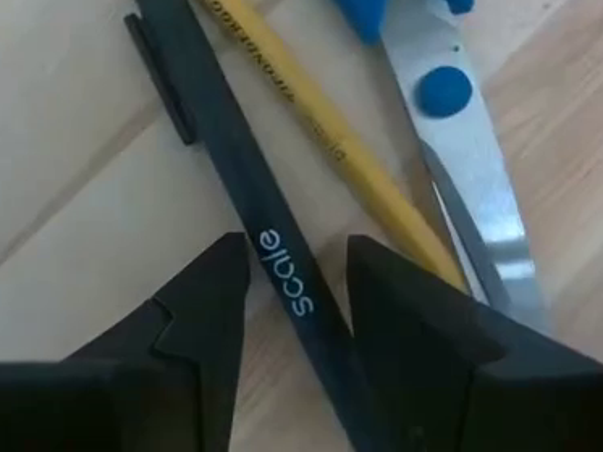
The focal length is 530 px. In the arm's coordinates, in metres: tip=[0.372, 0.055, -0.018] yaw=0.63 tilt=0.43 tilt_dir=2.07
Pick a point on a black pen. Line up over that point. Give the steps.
Black pen: at (212, 113)
Where the gripper would land: (296, 255)
Error right in the picture ≈ -0.018 m
Error up in the picture ≈ 0.028 m
Picture right, in the arm's axes = (cos(yaw), sin(yaw)) = (cos(0.63), sin(0.63)) = (0.808, 0.589)
Picture up, in the arm's axes = (-sin(yaw), cos(yaw)) = (-0.589, 0.808)
Move = error right × picture right + error up × picture up = -0.018 × (0.808, 0.589) + 0.028 × (-0.589, 0.808) = (-0.031, 0.012) m
Target = tip + move = (0.372, 0.055) + (-0.031, 0.012) = (0.341, 0.067) m
Distance to move = √((-0.031)² + 0.012²) = 0.033 m
Lined up already (within 0.02 m)? 0.033 ≥ 0.02, so no
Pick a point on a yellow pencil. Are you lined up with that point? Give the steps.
Yellow pencil: at (277, 81)
Where the gripper would land: (296, 255)
Error right in the picture ≈ -0.005 m
Error up in the picture ≈ 0.036 m
Picture right, in the arm's axes = (cos(yaw), sin(yaw)) = (cos(0.63), sin(0.63)) = (0.808, 0.589)
Picture up, in the arm's axes = (-sin(yaw), cos(yaw)) = (-0.589, 0.808)
Move = error right × picture right + error up × picture up = -0.005 × (0.808, 0.589) + 0.036 × (-0.589, 0.808) = (-0.025, 0.026) m
Target = tip + move = (0.372, 0.055) + (-0.025, 0.026) = (0.347, 0.081) m
Distance to move = √((-0.025)² + 0.026²) = 0.036 m
Lined up (within 0.02 m)? 0.036 ≥ 0.02, so no
